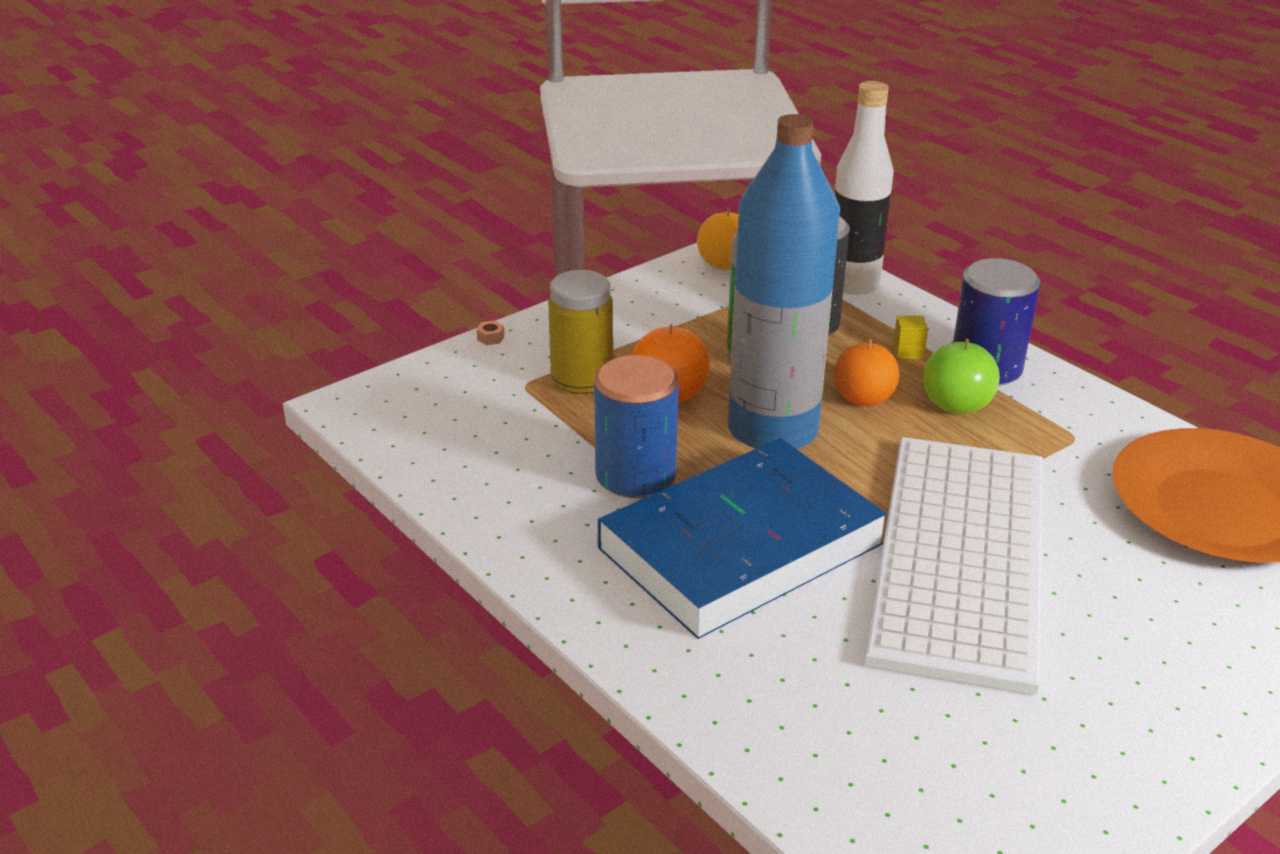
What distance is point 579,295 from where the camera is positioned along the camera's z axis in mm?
1348

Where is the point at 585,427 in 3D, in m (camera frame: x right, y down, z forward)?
(-0.052, 0.000, 1.363)

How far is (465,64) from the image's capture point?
3918 millimetres

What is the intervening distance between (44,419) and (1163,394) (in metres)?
1.999

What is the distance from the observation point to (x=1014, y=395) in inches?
55.69

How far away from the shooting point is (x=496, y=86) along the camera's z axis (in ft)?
12.420

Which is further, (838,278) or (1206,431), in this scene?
(838,278)

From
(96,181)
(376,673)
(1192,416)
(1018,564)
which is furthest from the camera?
(96,181)

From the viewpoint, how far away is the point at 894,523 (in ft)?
4.009

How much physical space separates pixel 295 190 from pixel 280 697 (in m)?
1.627

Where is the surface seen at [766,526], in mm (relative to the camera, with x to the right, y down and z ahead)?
(106, 83, 1187)

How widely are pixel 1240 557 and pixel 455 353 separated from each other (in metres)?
0.774

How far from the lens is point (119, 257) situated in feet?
9.777

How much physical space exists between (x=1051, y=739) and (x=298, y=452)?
5.384ft

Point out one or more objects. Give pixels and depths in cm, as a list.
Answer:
- nut (490, 333): 148.0 cm
- plate (1205, 490): 128.1 cm

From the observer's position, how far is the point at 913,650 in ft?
3.573

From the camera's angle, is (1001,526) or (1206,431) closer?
(1001,526)

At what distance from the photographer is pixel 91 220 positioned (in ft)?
10.238
